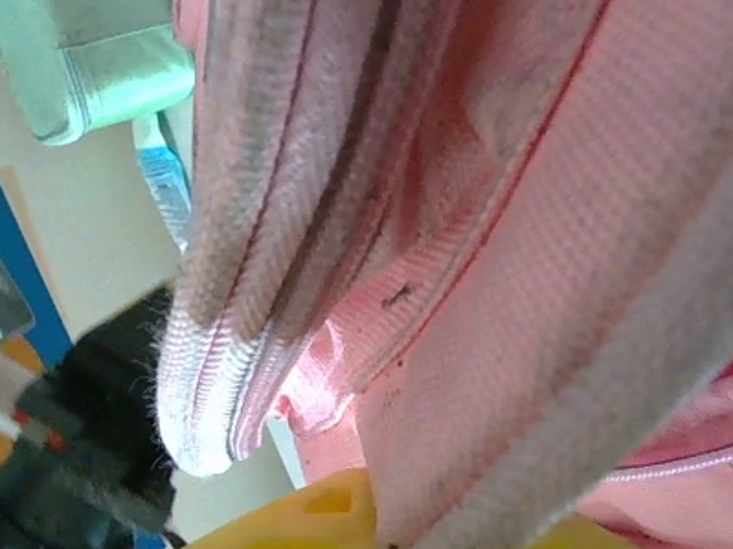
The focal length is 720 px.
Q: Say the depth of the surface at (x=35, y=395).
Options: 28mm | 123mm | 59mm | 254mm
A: 254mm
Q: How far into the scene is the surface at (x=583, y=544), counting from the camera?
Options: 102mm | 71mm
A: 71mm
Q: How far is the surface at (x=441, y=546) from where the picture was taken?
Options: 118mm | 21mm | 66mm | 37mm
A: 66mm
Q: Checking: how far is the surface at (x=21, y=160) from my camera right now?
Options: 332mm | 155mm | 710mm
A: 710mm
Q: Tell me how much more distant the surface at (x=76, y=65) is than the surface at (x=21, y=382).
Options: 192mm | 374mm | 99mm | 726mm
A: 192mm
